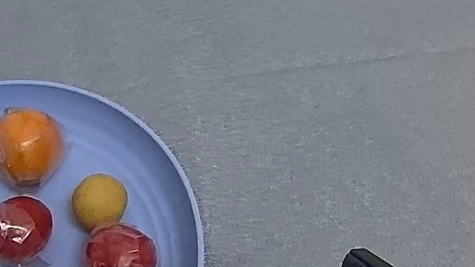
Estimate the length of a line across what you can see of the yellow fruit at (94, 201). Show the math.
Real span ≈ 2.7 cm
Edge pixels: (72, 209), (126, 191)
Span in pixels = √((126 − 72)² + (209 − 191)²) = 57 px
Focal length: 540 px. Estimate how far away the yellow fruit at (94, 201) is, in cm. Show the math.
Distance from the camera = focal length × real span ÷ span in pixels = 540 × 2.7 ÷ 57 = 25.6 cm
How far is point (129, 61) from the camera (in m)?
0.326
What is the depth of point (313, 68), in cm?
31.9
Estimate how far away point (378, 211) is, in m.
0.259
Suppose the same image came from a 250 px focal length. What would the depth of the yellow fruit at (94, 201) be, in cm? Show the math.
Distance from the camera = focal length × real span ÷ span in pixels = 250 × 2.7 ÷ 57 = 11.8 cm
